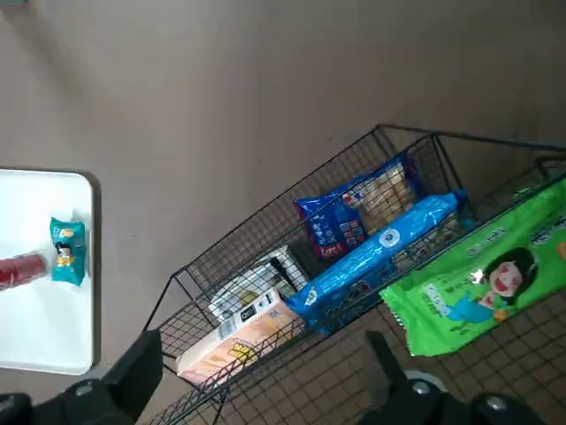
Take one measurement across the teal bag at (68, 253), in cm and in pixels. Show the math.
True size ≈ 10.3 cm
Opposite edges: (67, 222), (69, 282)
Size in the image = √((69 − 67)² + (282 − 222)²) = 60 px
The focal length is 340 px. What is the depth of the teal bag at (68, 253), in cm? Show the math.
Depth = focal length × true size ÷ size in the image = 340 × 10.3 ÷ 60 = 58.4 cm
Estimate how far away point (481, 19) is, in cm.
51.7
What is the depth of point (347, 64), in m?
0.546
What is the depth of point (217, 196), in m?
0.589
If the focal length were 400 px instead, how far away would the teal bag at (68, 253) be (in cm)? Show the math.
Depth = focal length × true size ÷ size in the image = 400 × 10.3 ÷ 60 = 68.7 cm
